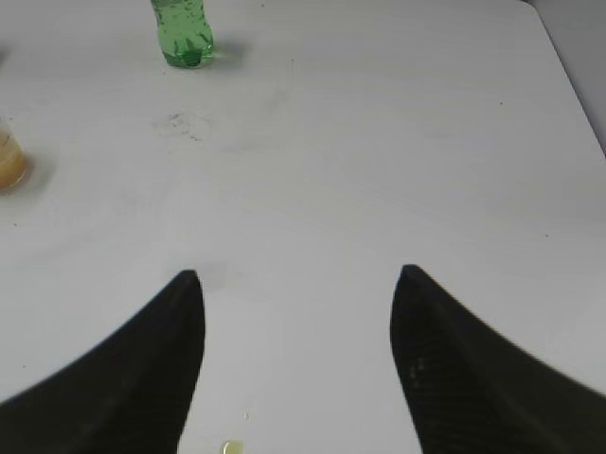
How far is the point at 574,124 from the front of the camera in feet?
1.577

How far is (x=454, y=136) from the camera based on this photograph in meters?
0.471

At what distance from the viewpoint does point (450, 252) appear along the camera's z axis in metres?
0.387

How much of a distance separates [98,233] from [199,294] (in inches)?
12.72

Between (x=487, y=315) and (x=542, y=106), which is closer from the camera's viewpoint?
(x=487, y=315)

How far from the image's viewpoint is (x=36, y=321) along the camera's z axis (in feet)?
1.144

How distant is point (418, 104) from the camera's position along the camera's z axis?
50.2 cm

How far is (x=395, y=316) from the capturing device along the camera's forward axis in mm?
118

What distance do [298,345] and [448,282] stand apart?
0.424 ft

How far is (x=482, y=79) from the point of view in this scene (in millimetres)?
526

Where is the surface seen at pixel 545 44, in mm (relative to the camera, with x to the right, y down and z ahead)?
(290, -199, 565)

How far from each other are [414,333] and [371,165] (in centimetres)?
35.3

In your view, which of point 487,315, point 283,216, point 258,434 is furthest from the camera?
point 283,216

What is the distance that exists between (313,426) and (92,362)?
0.854 feet

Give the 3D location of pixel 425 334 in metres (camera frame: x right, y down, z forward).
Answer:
(0.025, 0.026, 0.097)

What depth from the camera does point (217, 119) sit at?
0.486 metres

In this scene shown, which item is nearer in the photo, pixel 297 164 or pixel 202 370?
pixel 202 370
